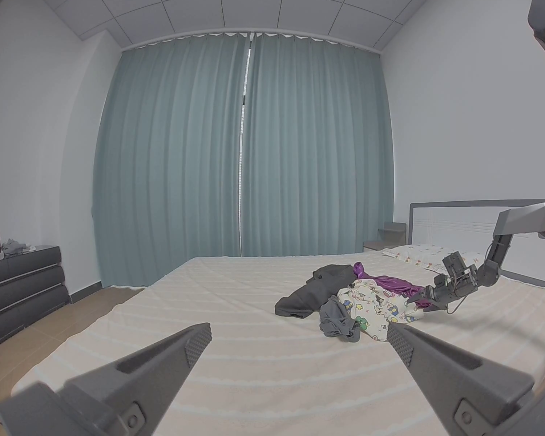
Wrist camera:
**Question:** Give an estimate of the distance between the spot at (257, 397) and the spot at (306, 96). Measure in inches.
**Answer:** 87.8 in

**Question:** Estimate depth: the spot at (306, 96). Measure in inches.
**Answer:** 69.4 in

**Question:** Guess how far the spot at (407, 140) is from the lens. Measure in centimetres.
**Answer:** 156.8 cm

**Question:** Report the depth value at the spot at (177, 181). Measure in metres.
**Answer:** 1.727 m

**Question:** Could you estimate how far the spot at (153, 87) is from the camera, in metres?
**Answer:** 1.689 m

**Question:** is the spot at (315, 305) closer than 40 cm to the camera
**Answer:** Nope

